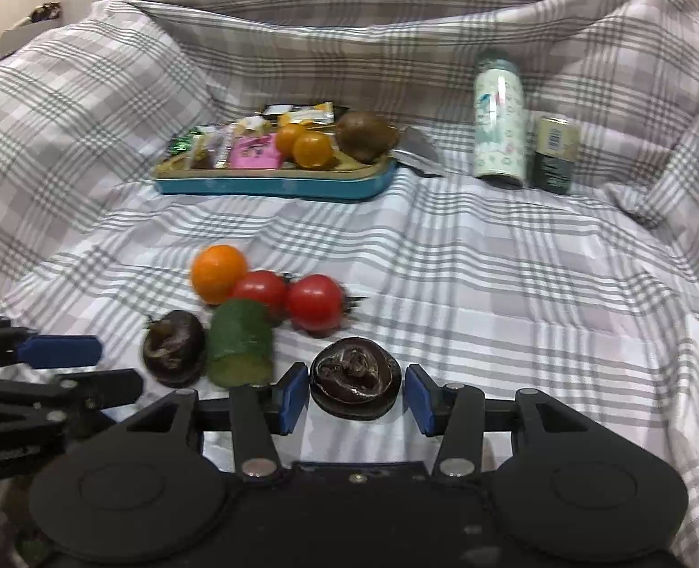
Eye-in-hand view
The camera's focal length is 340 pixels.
The z-distance from the camera to the spot at pixel (561, 33) is 27.0 centimetres.
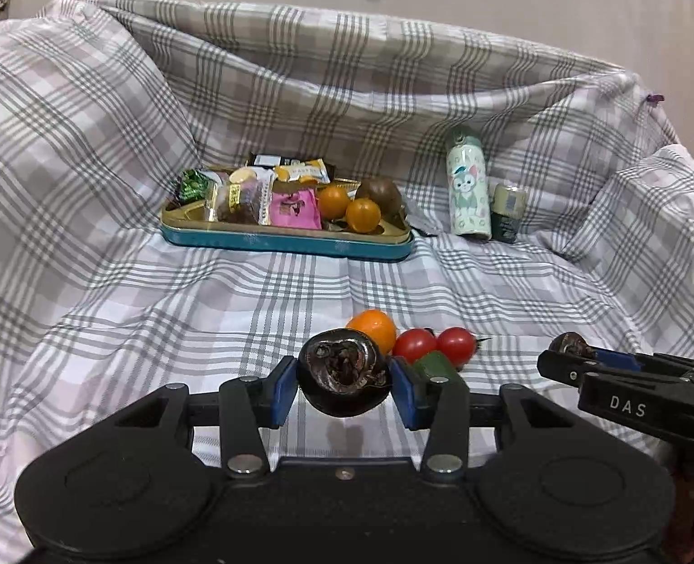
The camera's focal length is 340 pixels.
The z-distance from the camera to the spot at pixel (102, 210) is 28.6 centimetres.
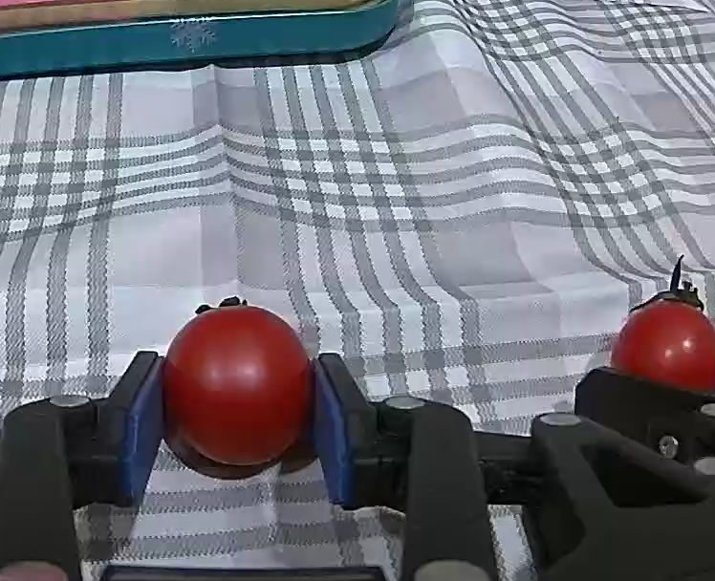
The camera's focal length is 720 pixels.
The z-distance from the camera to the spot at pixel (40, 102) is 22.2 centimetres.
